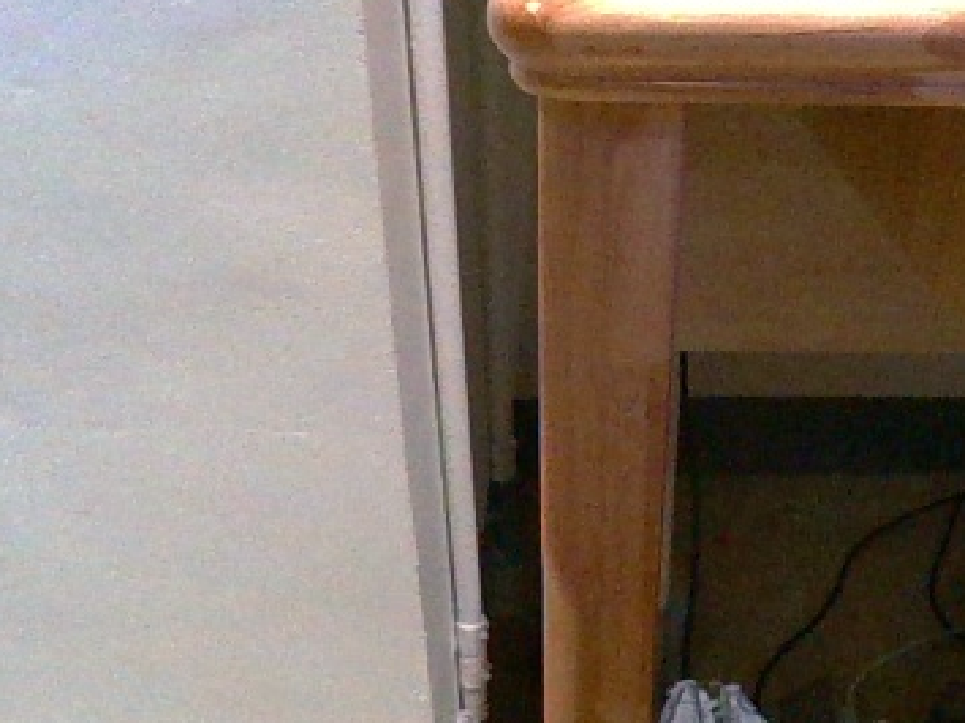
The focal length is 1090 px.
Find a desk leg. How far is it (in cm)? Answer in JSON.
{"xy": [610, 156], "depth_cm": 27.4}
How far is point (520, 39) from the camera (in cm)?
25.0
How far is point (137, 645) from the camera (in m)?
0.737
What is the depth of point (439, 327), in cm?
68.3
